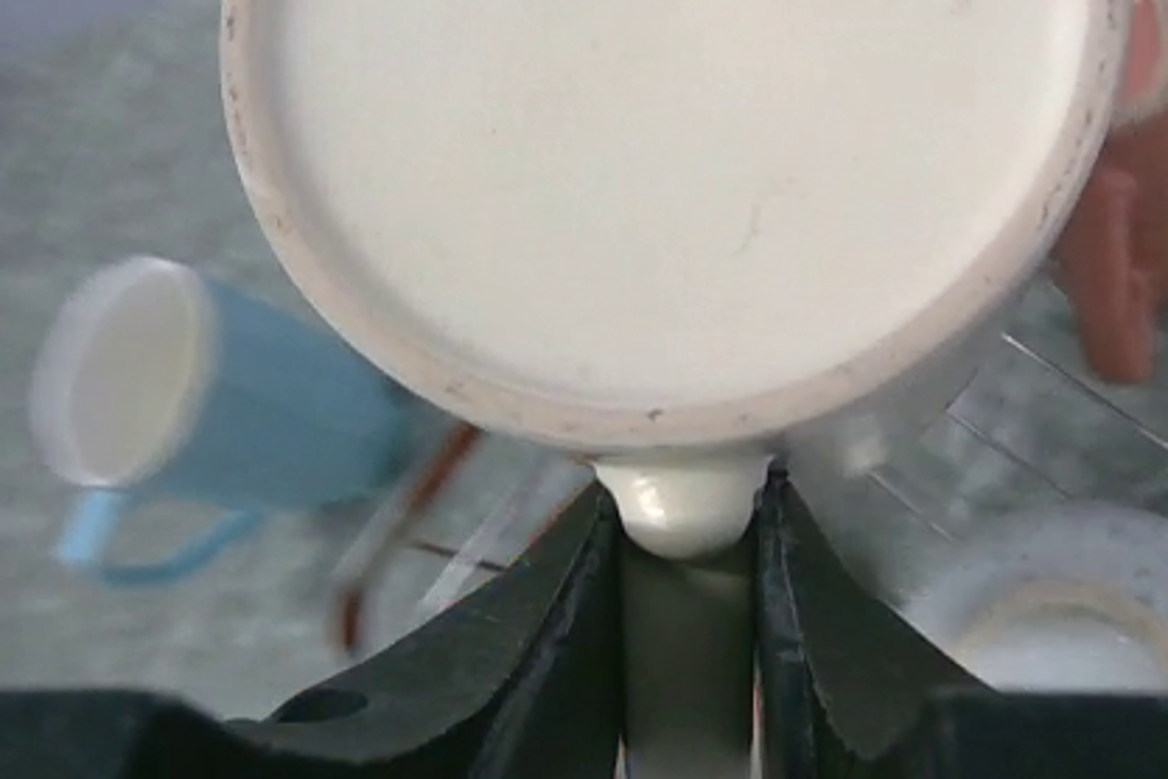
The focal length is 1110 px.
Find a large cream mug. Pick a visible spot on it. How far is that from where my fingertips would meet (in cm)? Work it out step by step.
Where the fingertips would meet: at (689, 506), depth ≈ 14.9 cm
Large cream mug: at (673, 40), depth ≈ 11.7 cm
Ahead = object depth - fingertip depth = 11.7 - 14.9 = -3.2 cm
Right of the fingertips ≈ -0.1 cm
Down from the fingertips ≈ -5.3 cm
Total distance = √(ahead² + right² + down²) = √((-3.2)² + (-0.1)² + (-5.3)²) = 6.2 cm
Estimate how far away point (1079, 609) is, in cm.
22.6
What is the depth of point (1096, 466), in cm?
34.3
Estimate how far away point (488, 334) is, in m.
0.114
